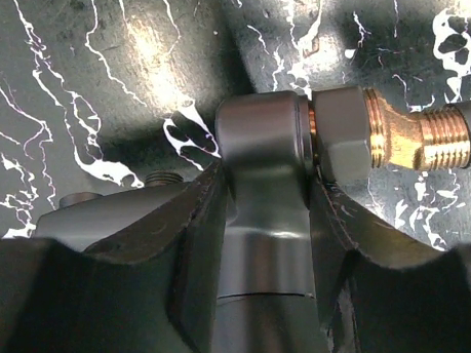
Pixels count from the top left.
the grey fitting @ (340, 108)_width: 15 mm
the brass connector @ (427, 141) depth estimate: 121 mm
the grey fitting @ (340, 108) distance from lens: 118 mm
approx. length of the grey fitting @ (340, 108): 28 mm
